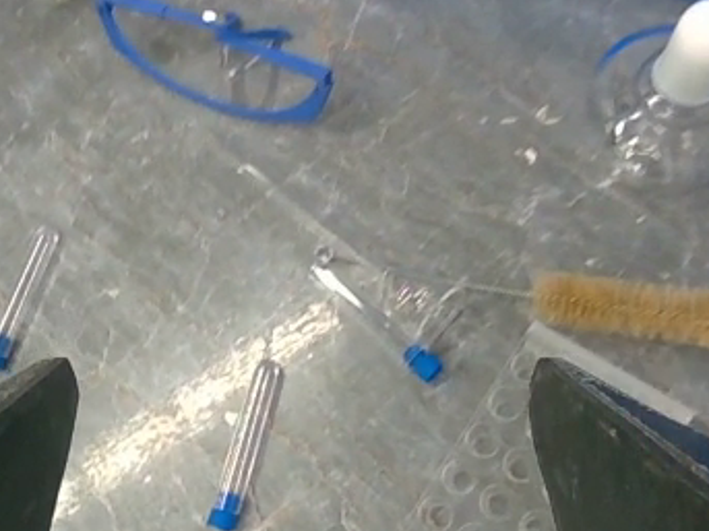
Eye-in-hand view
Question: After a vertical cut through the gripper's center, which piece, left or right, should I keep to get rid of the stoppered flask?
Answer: left

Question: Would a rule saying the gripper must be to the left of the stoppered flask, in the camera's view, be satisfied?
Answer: yes

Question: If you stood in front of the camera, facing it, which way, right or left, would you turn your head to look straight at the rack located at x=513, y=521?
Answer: left

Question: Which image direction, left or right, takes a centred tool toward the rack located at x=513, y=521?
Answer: right

